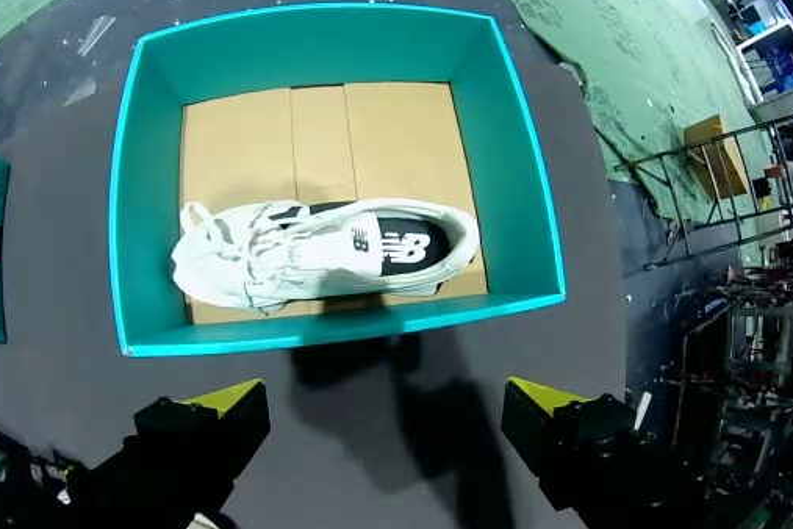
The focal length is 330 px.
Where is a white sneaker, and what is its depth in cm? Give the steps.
Pixel: (258, 257)
Edges: (324, 206), (326, 297)
Apparent span = √((326 − 324)² + (297 − 206)²) = 91 px
Real span ≈ 7.5 cm
Depth = focal length × real span / apparent span = 330 × 7.5 / 91 = 27.2 cm
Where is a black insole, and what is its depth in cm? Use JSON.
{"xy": [415, 243], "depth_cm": 32.4}
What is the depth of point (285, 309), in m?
0.342
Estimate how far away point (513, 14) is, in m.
1.389
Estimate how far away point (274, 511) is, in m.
0.323
